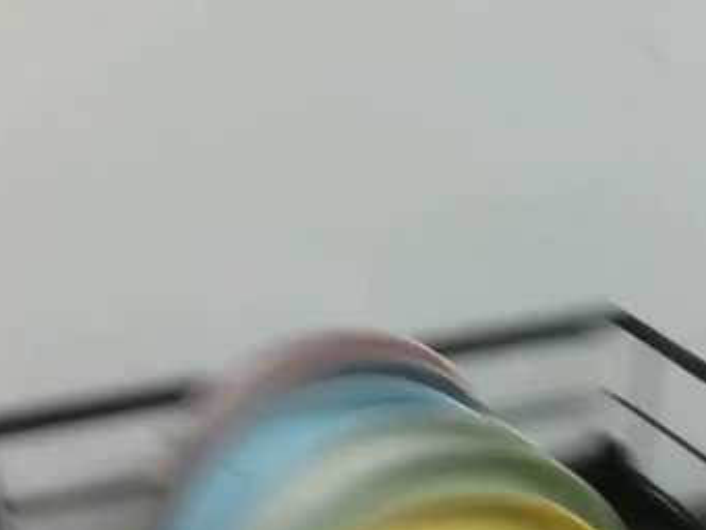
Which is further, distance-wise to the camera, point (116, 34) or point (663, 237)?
point (663, 237)

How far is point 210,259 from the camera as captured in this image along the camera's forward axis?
2.080ft

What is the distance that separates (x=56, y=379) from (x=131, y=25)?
18.0cm

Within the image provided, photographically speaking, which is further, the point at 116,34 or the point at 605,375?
the point at 605,375

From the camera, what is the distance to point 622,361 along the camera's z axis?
2.591 feet

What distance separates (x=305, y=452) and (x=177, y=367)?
0.158 metres

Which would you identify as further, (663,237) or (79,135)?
(663,237)

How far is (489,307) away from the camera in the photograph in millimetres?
716

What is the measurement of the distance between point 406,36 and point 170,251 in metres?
0.162

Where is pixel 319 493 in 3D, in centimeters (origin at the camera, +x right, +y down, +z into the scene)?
(-1.3, 9.0, 49.1)

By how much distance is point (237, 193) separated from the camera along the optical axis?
62.7cm

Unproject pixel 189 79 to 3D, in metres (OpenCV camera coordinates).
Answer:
(-0.078, -0.088, 0.596)

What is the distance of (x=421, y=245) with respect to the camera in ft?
2.242

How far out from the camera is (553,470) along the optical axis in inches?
20.66

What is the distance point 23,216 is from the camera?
23.08 inches

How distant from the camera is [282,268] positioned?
653 mm

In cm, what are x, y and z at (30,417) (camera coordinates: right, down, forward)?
(-16.0, 7.5, 61.8)

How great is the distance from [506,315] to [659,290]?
109 millimetres

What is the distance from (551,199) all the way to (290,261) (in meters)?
0.160

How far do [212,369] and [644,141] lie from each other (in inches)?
11.09

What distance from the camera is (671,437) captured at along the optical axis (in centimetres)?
80.8
